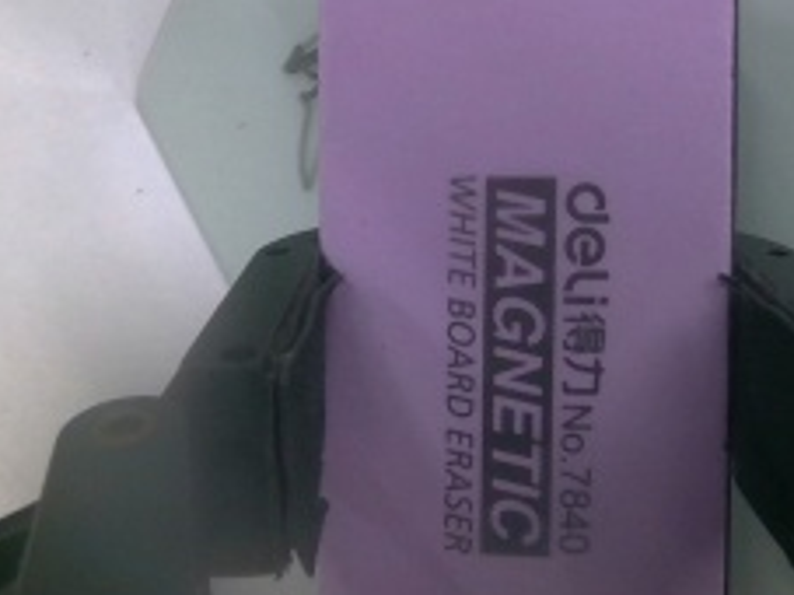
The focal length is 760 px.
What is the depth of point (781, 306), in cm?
7.3
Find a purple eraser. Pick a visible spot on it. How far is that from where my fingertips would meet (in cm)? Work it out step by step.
Where the fingertips would meet: pixel (510, 285), depth ≈ 11.2 cm
Purple eraser: pixel (529, 22), depth ≈ 8.1 cm
Ahead = object depth − fingertip depth = 8.1 − 11.2 = -3.1 cm
Right of the fingertips ≈ 0.0 cm
Down from the fingertips ≈ -3.0 cm
Straight-line distance = √(ahead² + right² + down²) = √((-3.1)² + 0.0² + (-3.0)²) = 4.3 cm
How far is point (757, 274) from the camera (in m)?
0.079
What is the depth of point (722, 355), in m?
0.077
